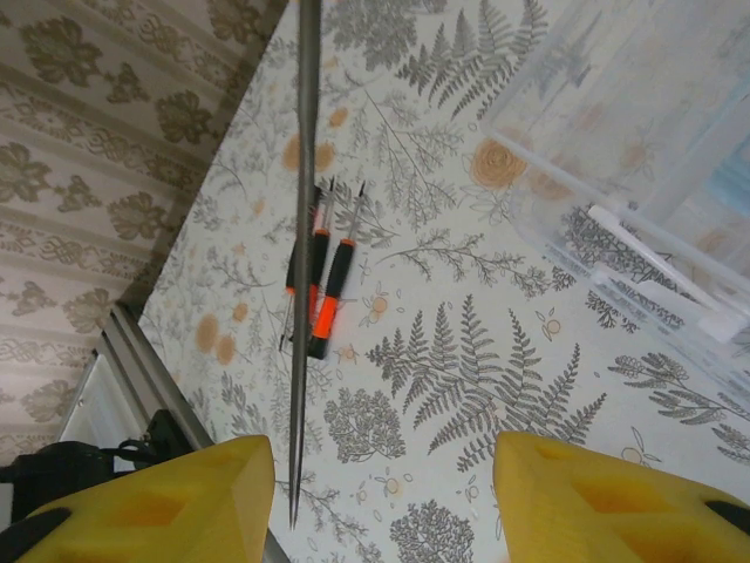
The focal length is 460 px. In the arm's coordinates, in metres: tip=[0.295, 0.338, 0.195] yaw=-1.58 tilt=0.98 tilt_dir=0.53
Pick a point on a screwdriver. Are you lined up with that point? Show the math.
Screwdriver: pixel (342, 258)
Going straight down, the gripper lands at: (601, 447)
Gap right in the image ≈ -0.161 m
Gap up in the image ≈ 0.143 m
Image right, in the arm's axes = (cos(yaw), sin(yaw)) = (cos(-1.58), sin(-1.58)) = (-0.009, -1.000)
Image up, in the arm's axes = (-sin(yaw), cos(yaw)) = (1.000, -0.009)
Move = gap right × image right + gap up × image up = -0.161 × (-0.009, -1.000) + 0.143 × (1.000, -0.009) = (0.144, 0.160) m
Target = tip + move = (0.295, 0.338) + (0.144, 0.160) = (0.439, 0.498) m
Length of the move = √(0.144² + 0.160²) = 0.215 m
Lined up (within 0.02 m)? 0.215 ≥ 0.02, so no
